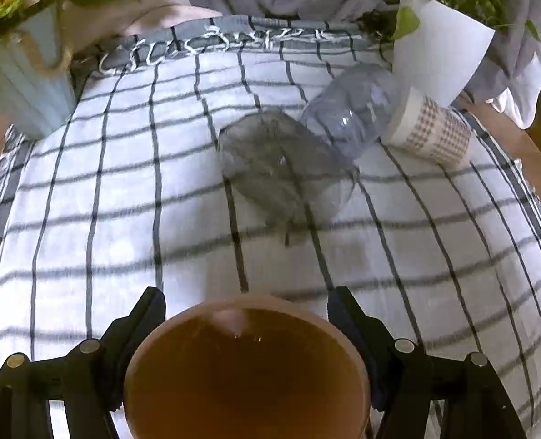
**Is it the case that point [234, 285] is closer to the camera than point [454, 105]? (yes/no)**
Yes

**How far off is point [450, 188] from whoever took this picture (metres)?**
Looks like 0.252 meters.

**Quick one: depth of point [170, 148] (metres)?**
Depth: 0.256 meters.

